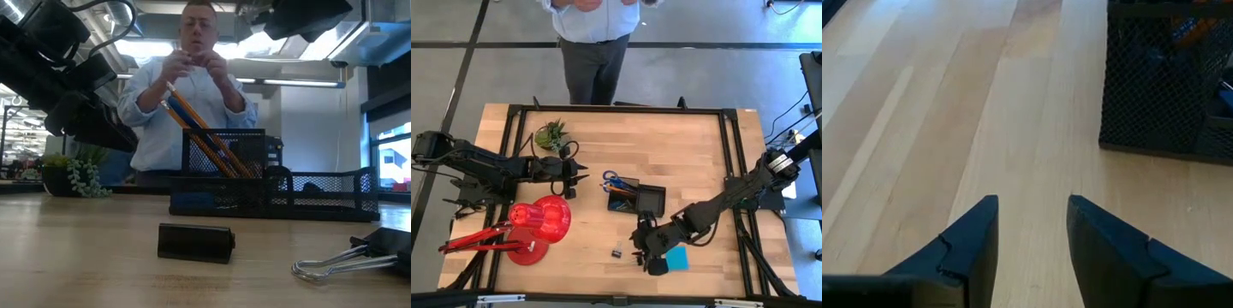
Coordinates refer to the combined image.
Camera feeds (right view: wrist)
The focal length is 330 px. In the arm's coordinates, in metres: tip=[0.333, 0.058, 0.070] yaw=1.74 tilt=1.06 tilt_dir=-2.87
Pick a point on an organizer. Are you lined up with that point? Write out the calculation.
Organizer: at (1206, 70)
Where the gripper would land, going straight down: (1054, 289)
Gap right in the picture: about 0.084 m
Gap up in the picture: about 0.073 m
Picture right, in the arm's axes = (cos(yaw), sin(yaw)) = (cos(1.74), sin(1.74)) = (-0.168, 0.986)
Picture up, in the arm's axes = (-sin(yaw), cos(yaw)) = (-0.986, -0.168)
Move = gap right * picture right + gap up * picture up = 0.084 * (-0.168, 0.986) + 0.073 * (-0.986, -0.168) = (-0.086, 0.071) m
New position = tip + move = (0.333, 0.058) + (-0.086, 0.071) = (0.247, 0.129) m
Distance to move = sqrt((-0.086)^2 + 0.071^2) = 0.112 m
Lined up (within 0.02 m)? 0.112 >= 0.02, so no
